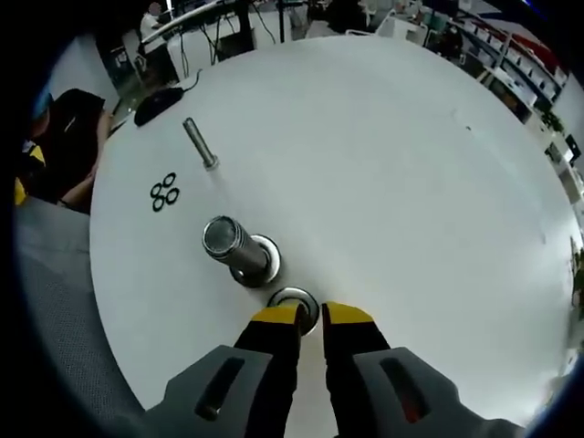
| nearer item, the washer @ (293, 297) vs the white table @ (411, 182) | the washer |
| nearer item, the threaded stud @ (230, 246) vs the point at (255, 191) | the threaded stud @ (230, 246) |
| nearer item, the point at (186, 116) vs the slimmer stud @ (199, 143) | the slimmer stud @ (199, 143) |
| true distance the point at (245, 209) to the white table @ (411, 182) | 15.2 centimetres |
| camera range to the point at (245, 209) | 15.3 centimetres |
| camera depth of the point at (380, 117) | 20.4 centimetres |
